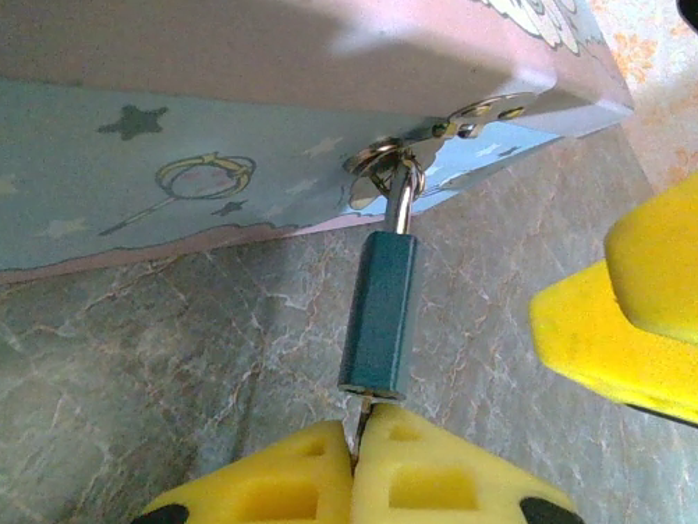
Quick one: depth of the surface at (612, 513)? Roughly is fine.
Approx. 22 cm.
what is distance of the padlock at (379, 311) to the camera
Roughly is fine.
Approx. 8 cm.
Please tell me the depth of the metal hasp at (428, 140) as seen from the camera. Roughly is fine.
Approx. 9 cm.
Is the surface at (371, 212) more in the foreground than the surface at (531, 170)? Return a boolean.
True
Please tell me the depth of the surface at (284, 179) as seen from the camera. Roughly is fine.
Approx. 9 cm.
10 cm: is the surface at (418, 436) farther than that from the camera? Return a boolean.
False
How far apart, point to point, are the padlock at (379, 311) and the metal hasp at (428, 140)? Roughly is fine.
Approx. 3 cm.
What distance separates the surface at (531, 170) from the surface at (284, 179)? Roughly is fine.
Approx. 24 cm.
